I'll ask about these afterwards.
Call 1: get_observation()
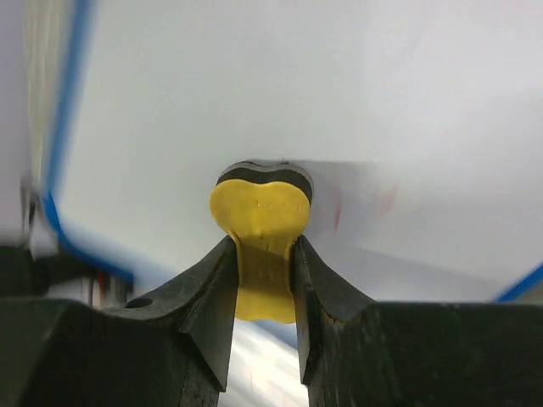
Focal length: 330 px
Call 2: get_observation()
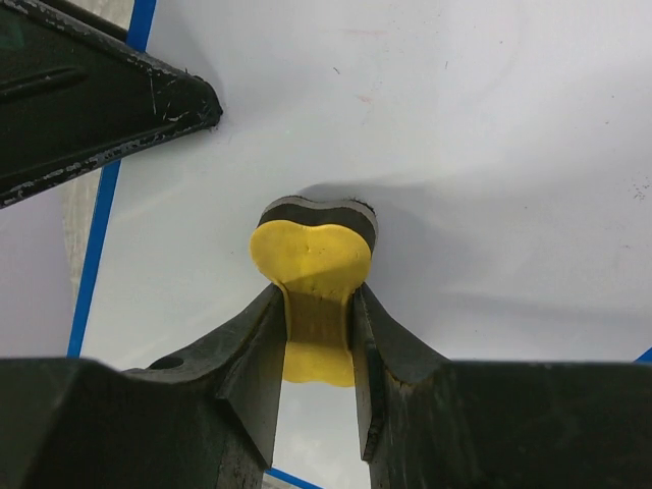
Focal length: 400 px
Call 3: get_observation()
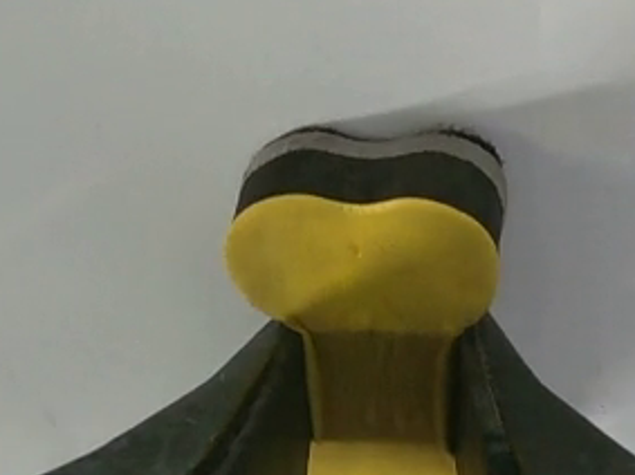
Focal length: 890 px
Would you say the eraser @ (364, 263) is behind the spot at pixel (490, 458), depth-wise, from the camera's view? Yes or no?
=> yes
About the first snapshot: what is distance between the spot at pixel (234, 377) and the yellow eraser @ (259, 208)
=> Looks like 25.0 centimeters.
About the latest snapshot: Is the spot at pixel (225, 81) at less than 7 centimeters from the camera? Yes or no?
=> no
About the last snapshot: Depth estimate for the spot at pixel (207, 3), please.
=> Roughly 12.1 centimeters.
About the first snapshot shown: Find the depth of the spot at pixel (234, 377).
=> Its depth is about 30.5 centimeters.
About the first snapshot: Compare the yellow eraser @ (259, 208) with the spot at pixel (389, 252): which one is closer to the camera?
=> The yellow eraser @ (259, 208).
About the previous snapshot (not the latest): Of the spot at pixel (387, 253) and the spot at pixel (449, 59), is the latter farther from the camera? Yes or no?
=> no
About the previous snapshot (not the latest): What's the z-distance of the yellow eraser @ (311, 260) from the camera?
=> 11.4 centimeters, roughly.
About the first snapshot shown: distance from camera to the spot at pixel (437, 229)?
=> I'd say 18.2 centimeters.
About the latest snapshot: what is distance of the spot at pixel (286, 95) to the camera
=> Maybe 12.5 centimeters.
